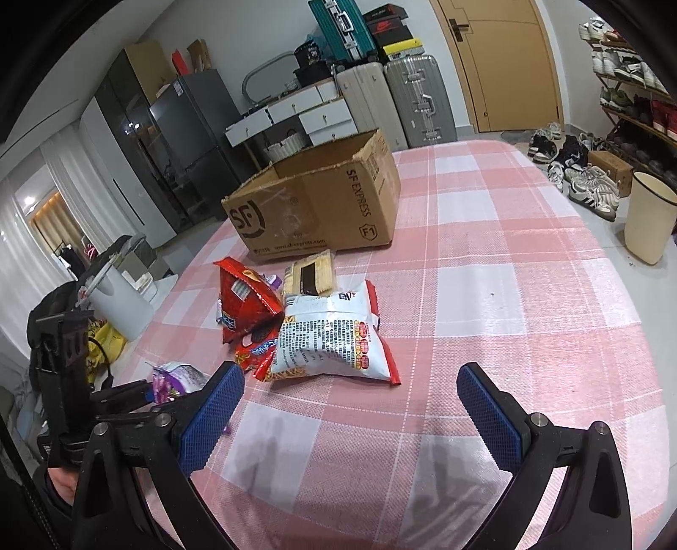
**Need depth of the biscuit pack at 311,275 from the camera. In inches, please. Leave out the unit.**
11.8

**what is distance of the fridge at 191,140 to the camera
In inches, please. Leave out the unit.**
76.0

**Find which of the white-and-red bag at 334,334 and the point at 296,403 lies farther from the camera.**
point at 296,403

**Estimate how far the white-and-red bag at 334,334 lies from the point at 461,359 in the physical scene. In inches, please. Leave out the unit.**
4.0

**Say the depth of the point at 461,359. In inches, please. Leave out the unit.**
7.4

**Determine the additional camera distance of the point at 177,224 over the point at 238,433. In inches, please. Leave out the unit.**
111.8

